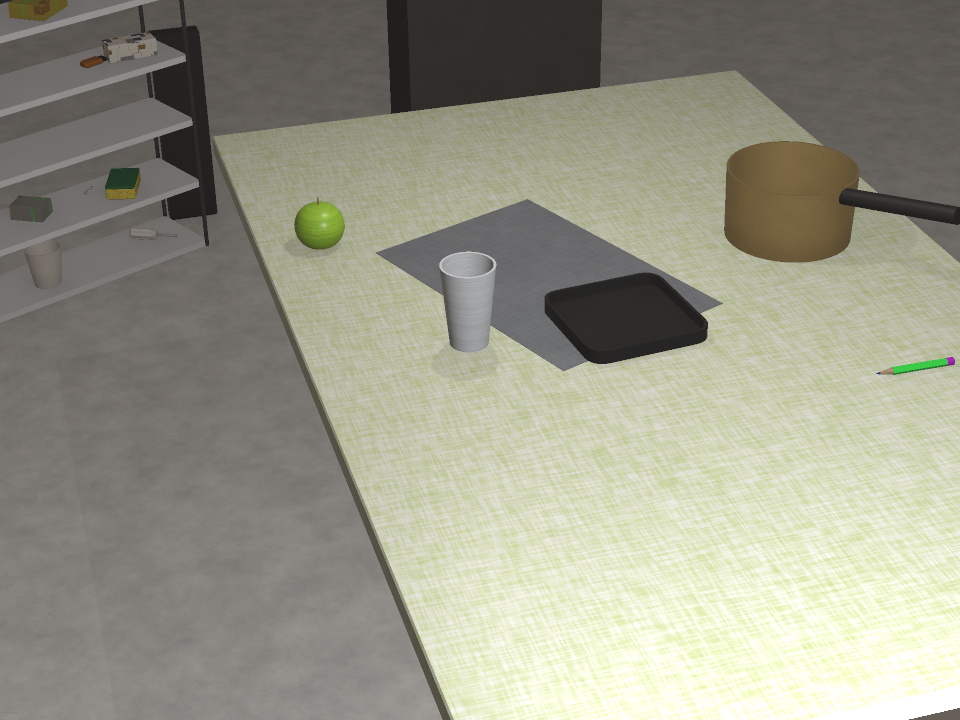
At full length, the cup measures close to 0.12 metres.
The distance between the lens and the tray is 2.07 metres.
From the viewpoint of this photo, the pencil is 1.96 metres away.
In reality, the cup is 0.06 metres wide.
